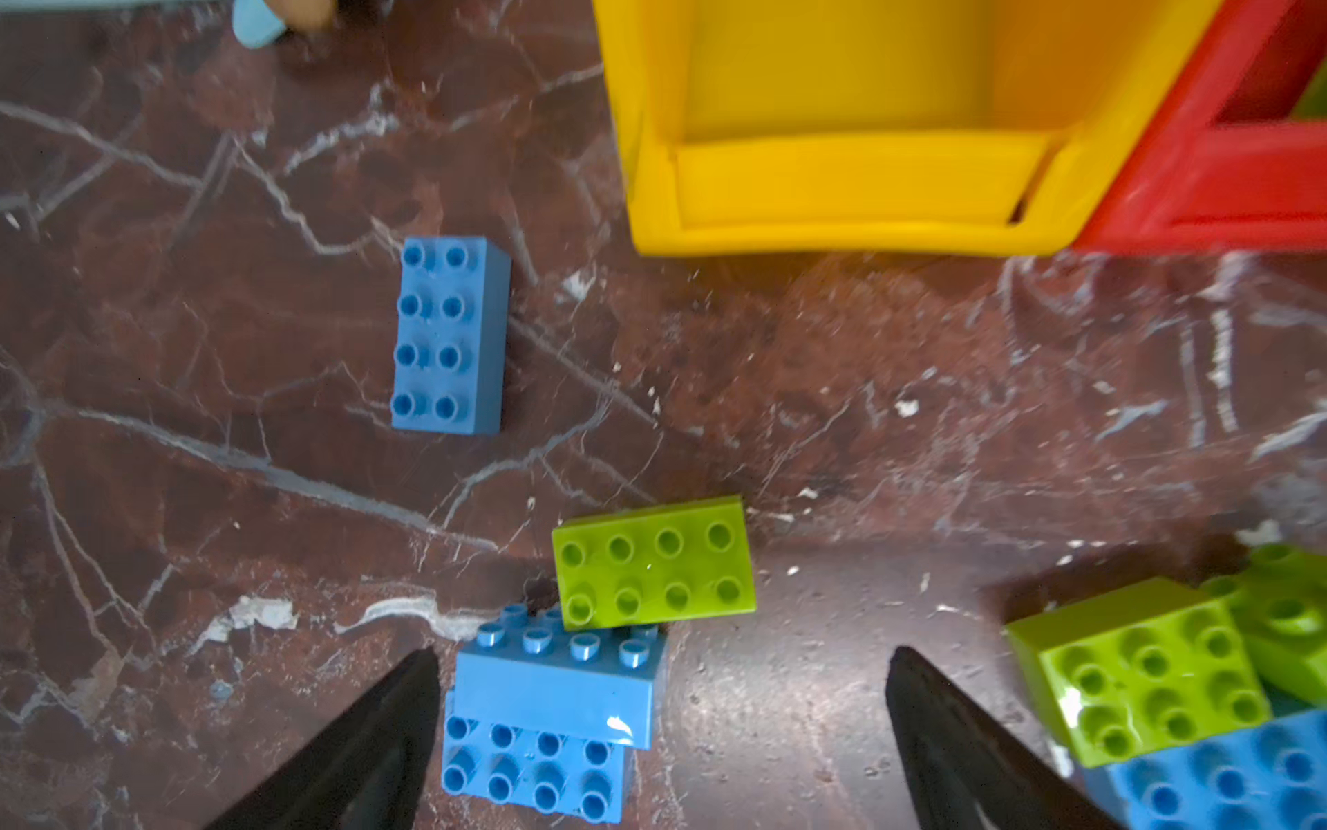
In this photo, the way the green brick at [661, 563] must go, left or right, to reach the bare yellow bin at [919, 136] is right.
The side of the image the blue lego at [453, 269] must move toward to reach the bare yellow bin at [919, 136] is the right.
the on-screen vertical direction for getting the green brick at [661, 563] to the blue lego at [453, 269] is up
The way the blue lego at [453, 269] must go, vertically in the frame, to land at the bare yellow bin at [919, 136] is up.
